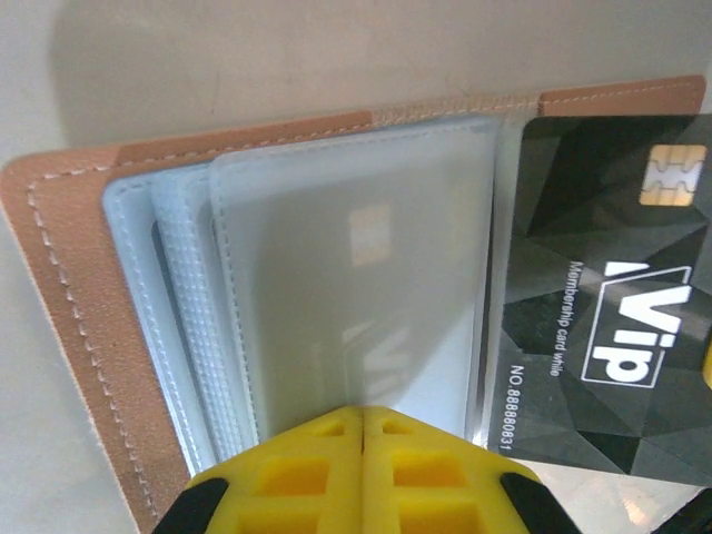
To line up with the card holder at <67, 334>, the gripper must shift left.
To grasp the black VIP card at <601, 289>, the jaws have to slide right.
